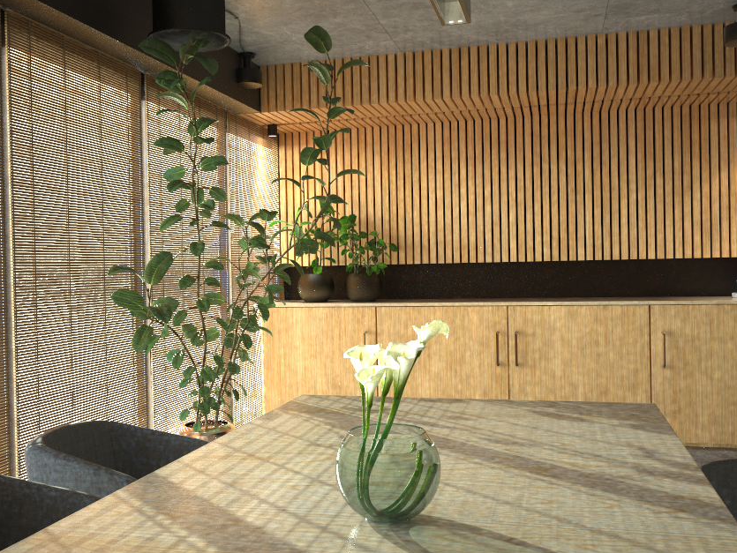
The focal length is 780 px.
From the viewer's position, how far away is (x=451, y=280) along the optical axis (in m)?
8.14

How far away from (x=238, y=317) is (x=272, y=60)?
8.59 ft

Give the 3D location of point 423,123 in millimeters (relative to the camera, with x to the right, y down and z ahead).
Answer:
(555, -1552, 7972)

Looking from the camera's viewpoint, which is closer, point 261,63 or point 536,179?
point 261,63

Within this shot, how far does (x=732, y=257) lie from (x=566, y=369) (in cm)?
189

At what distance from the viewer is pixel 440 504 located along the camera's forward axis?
7.53 feet

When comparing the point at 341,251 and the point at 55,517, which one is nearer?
the point at 55,517

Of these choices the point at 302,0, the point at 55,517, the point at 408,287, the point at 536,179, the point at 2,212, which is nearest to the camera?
the point at 55,517

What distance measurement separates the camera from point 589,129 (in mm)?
7606

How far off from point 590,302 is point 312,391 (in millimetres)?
2753

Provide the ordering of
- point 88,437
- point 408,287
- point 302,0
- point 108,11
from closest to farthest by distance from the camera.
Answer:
point 88,437
point 108,11
point 302,0
point 408,287

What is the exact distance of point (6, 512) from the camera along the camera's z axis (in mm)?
2764

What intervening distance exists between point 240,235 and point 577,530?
5637 mm

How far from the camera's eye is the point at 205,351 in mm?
5724

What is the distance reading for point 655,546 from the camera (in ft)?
6.36

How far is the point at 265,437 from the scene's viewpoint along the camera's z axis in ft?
10.6

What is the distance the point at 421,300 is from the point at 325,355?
3.70ft

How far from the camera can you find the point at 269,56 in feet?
22.5

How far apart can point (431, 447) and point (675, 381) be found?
540 centimetres

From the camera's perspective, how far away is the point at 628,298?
7442mm

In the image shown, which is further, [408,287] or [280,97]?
[408,287]

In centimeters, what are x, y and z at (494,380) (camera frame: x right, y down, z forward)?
(116, 96, 726)

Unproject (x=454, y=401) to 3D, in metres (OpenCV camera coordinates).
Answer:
(0.44, 0.64, 4.00)
